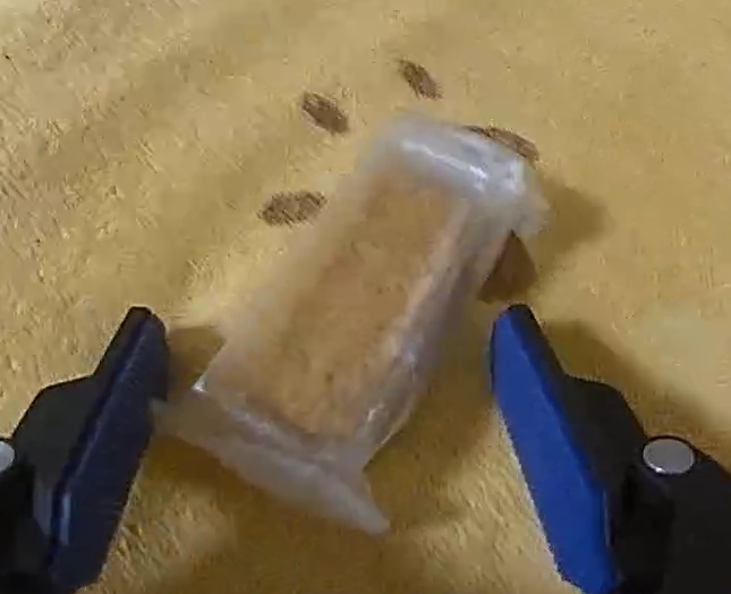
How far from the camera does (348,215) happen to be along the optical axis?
13.7cm

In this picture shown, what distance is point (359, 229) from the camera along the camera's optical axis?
136 mm

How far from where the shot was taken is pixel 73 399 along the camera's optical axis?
0.289 ft

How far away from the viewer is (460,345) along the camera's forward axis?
0.131 meters

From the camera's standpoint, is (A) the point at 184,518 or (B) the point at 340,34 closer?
(A) the point at 184,518

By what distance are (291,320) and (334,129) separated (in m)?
0.047

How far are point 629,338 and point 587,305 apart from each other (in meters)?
0.011

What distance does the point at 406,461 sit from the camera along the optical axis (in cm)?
12.1

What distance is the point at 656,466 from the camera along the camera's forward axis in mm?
79

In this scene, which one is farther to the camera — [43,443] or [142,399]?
[142,399]

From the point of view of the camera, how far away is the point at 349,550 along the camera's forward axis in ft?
0.374

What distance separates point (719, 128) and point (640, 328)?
0.063 meters

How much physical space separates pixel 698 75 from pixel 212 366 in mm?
143

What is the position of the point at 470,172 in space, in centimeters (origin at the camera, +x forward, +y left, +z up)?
(13.9, -2.1, 2.5)

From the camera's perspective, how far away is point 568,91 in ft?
0.526

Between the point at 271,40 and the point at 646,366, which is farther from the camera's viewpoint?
the point at 271,40

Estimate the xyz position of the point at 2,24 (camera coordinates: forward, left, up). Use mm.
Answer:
(147, 91, 64)
